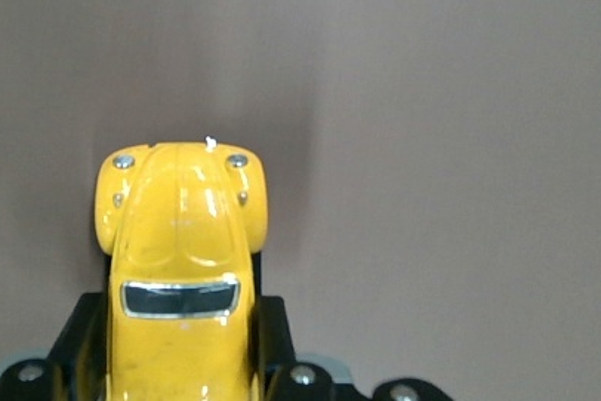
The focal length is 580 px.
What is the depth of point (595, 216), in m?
0.17
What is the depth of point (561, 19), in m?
0.17
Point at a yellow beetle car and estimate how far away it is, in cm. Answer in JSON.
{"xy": [181, 209], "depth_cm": 14.2}
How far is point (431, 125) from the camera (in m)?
0.17
